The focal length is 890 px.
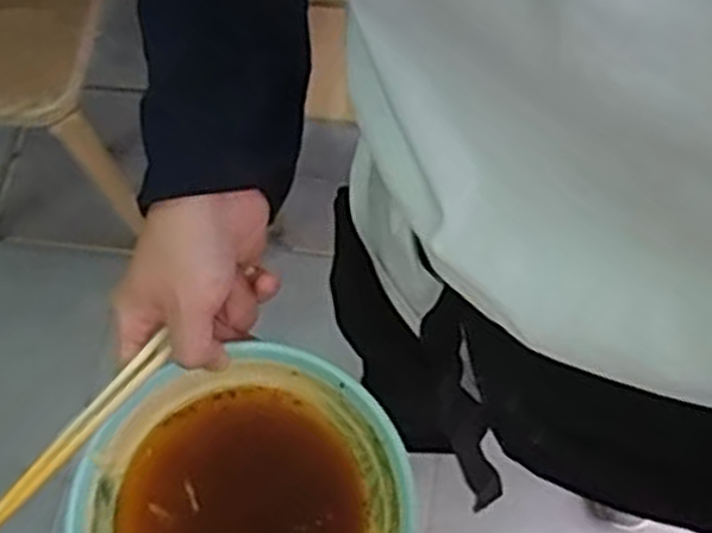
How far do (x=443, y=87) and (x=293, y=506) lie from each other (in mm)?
264

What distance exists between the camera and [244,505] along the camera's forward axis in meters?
0.51

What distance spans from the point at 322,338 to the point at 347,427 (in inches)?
23.59

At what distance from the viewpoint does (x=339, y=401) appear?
513 mm

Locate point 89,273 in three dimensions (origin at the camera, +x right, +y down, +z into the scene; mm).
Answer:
(-478, 10, 1595)

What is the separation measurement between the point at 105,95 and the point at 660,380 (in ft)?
4.50

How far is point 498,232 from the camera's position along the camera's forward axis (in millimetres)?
385

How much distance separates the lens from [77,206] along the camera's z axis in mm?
1602

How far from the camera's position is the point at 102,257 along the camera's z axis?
160.9 cm

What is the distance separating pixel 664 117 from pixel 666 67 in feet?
0.06

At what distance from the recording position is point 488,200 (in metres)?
0.38

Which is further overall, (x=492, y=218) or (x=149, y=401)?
(x=149, y=401)

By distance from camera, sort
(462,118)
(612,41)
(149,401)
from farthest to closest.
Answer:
(149,401) > (462,118) > (612,41)

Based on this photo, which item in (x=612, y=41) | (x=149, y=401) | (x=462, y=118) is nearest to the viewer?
(x=612, y=41)

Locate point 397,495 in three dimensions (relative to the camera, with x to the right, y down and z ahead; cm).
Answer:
(2.2, 12.2, 49.0)

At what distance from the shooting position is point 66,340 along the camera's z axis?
5.152 feet

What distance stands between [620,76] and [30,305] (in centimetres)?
145.1

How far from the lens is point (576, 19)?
0.878ft

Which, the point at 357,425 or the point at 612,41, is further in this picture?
the point at 357,425

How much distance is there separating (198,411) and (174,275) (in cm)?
9.8

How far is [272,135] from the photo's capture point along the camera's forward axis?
493 millimetres

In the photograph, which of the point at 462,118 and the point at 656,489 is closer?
the point at 462,118

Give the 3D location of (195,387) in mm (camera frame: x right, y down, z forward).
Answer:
(-93, 69, 518)
